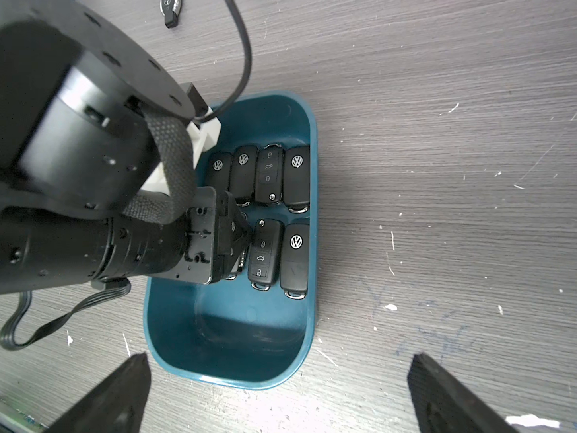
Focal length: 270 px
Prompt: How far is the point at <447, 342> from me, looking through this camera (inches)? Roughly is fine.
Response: about 9in

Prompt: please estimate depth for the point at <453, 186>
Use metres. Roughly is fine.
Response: about 0.25m

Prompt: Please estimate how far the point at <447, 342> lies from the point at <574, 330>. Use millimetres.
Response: about 84mm

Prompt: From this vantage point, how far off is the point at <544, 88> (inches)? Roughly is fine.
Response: about 9in

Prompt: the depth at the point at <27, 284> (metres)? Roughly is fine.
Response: about 0.11m

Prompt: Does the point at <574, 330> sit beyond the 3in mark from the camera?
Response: yes

